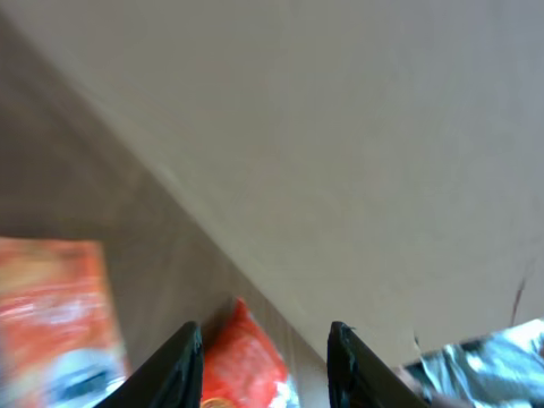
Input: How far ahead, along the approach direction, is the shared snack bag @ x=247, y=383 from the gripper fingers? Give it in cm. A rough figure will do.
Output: 9
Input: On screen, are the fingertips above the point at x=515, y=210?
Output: No
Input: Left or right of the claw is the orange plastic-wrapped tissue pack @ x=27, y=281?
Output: left
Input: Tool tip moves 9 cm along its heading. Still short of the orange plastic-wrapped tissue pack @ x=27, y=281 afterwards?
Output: No
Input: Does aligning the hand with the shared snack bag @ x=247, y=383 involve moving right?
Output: No
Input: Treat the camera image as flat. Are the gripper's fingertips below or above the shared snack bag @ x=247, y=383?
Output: Above
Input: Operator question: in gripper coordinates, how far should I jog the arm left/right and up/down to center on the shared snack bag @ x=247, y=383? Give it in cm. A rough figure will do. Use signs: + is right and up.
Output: -1, -13
